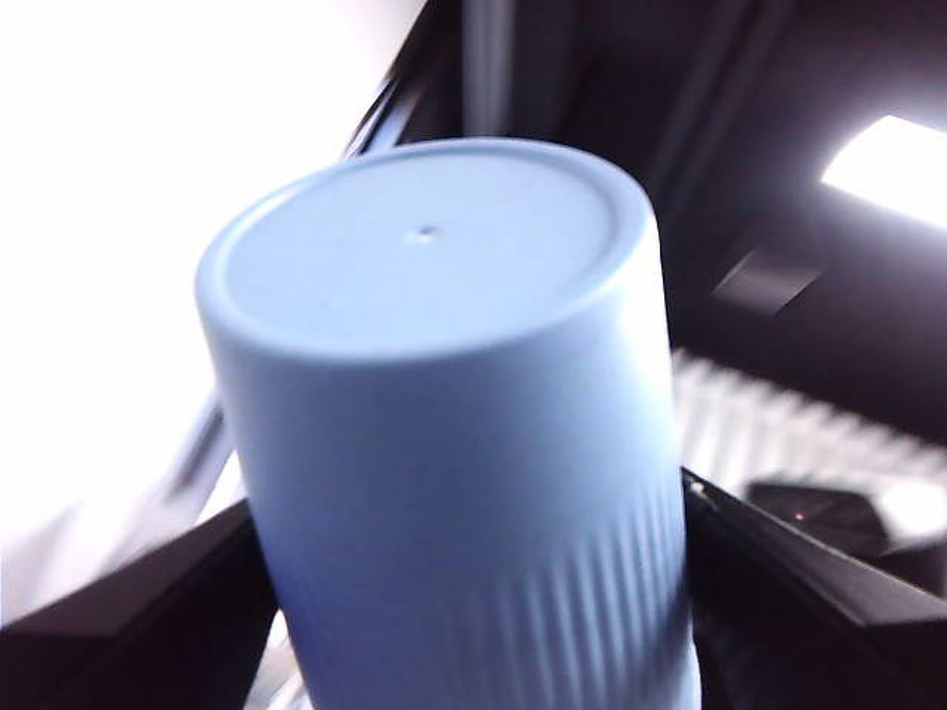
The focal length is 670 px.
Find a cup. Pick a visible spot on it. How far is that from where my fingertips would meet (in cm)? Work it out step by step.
Where the fingertips would meet: at (483, 491), depth ≈ 13.3 cm
Cup: at (435, 329), depth ≈ 7.4 cm
Ahead = object depth − fingertip depth = 7.4 − 13.3 = -5.9 cm
Right of the fingertips ≈ -0.5 cm
Down from the fingertips ≈ -3.0 cm
Distance = √(ahead² + right² + down²) = √((-5.9)² + (-0.5)² + (-3.0)²) = 6.6 cm
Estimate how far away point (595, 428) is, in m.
0.080
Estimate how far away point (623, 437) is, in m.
0.084
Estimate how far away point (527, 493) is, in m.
0.079
